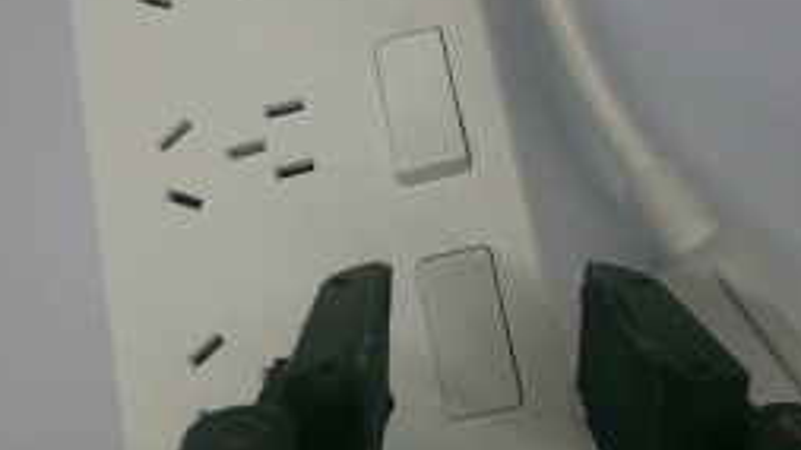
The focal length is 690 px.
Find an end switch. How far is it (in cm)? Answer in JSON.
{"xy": [470, 331], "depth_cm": 12.4}
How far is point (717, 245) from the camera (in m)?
0.112
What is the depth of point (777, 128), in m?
0.143
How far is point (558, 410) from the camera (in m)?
0.120
